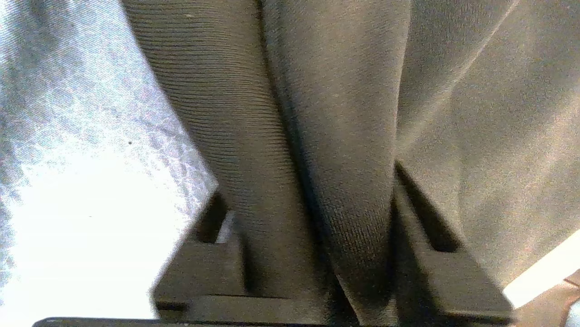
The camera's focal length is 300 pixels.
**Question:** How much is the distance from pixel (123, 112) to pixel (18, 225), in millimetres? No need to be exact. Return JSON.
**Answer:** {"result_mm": 50}

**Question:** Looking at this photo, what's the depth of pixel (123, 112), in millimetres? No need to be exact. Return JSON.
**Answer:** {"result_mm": 105}

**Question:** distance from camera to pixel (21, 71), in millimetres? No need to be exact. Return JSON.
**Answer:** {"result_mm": 88}

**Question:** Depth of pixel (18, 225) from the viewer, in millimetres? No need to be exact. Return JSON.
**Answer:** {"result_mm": 97}

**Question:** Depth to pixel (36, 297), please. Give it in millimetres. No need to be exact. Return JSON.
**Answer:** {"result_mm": 104}

